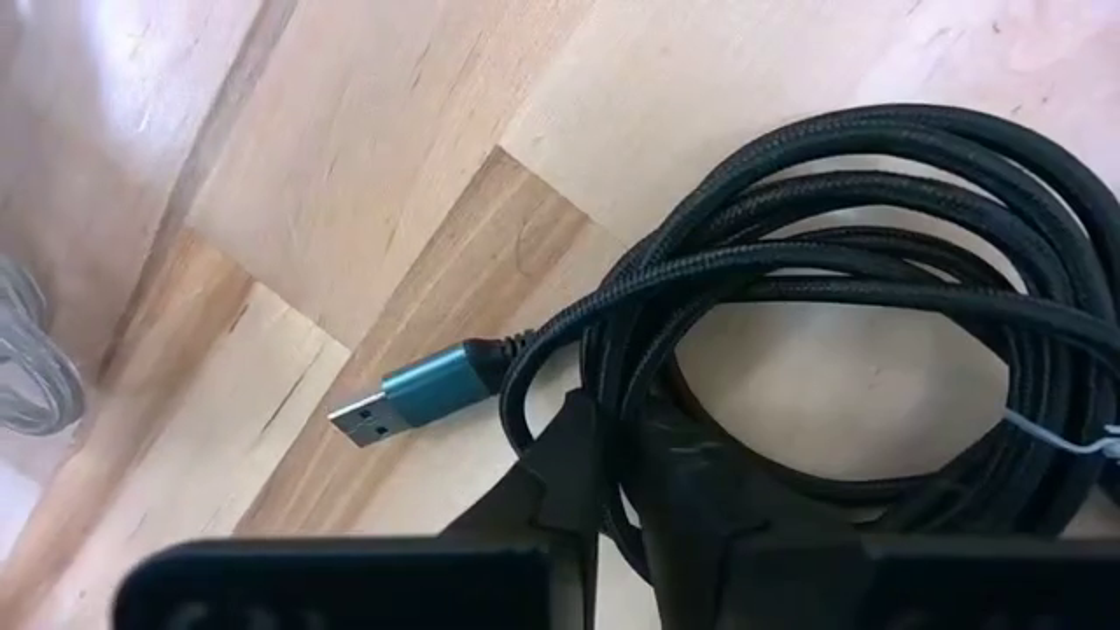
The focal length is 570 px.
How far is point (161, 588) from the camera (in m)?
0.035
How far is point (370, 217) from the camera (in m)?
0.104
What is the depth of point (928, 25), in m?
0.084
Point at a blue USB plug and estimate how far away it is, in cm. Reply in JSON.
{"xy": [412, 398], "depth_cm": 10.8}
